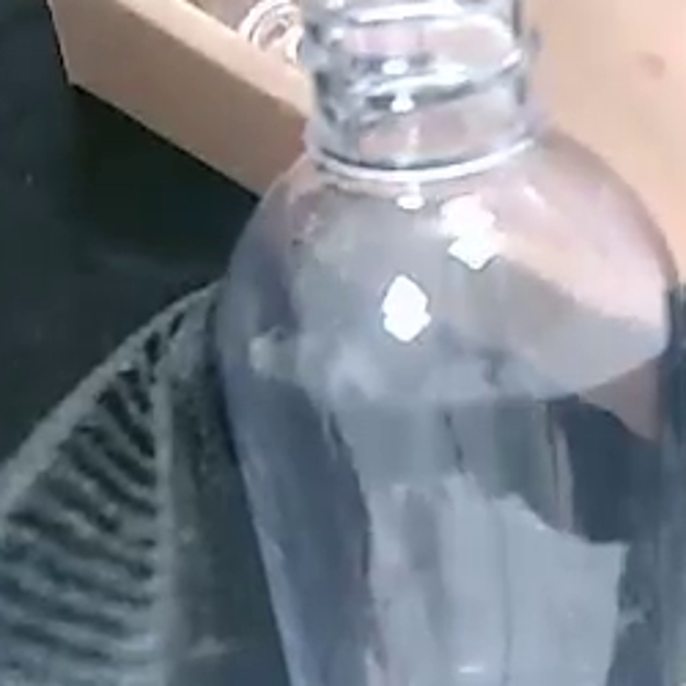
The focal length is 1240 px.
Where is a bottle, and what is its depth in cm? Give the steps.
Pixel: (451, 322)
Opposite edges: (232, 418), (679, 394)
Size in pixels = sqrt((679 - 232)^2 + (418 - 394)^2) = 448 px
Actual size ≈ 4.2 cm
Depth = focal length * actual size / size in pixels = 1240 * 4.2 / 448 = 11.6 cm
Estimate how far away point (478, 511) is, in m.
0.114
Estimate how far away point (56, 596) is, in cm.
9.1
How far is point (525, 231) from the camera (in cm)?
11.1
